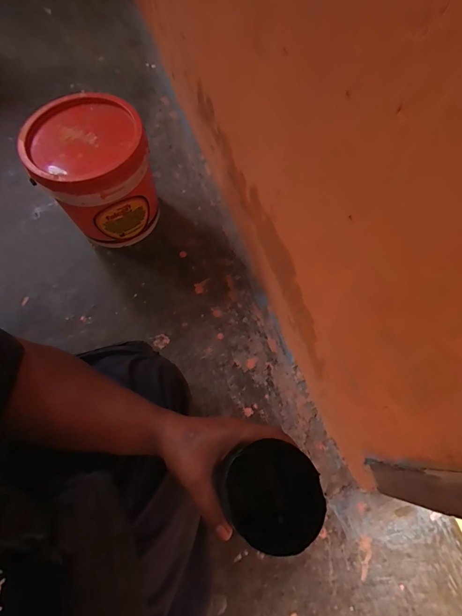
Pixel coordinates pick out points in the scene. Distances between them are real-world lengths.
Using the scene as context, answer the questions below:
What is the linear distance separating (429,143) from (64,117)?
58.6 cm

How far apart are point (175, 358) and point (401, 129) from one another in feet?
1.584

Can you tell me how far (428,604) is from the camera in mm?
460

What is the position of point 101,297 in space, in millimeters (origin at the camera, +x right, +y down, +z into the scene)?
(-245, -20, 640)

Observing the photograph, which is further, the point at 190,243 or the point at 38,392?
the point at 190,243

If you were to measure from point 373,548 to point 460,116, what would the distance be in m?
0.550

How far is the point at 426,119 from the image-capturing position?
182 mm

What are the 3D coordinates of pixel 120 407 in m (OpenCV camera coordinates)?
(-0.121, 0.108, 0.370)

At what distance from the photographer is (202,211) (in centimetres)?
70.0

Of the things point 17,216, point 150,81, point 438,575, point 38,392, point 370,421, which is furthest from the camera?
point 150,81

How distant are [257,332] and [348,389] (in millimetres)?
223

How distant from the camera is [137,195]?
0.582 metres

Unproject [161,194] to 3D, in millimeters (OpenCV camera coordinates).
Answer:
(-150, -244, 727)

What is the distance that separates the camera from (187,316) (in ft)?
2.046

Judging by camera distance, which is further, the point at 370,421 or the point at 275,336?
the point at 275,336

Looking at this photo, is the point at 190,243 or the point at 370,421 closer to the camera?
the point at 370,421

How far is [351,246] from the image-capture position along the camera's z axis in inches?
11.93

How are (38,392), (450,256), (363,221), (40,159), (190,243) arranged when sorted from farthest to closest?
(190,243) → (40,159) → (38,392) → (363,221) → (450,256)

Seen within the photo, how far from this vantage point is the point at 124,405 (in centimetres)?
37.3

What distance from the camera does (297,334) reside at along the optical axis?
53.3cm

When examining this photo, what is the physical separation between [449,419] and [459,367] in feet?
0.193

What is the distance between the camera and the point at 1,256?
69.4 centimetres

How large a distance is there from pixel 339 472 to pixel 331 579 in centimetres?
13.8
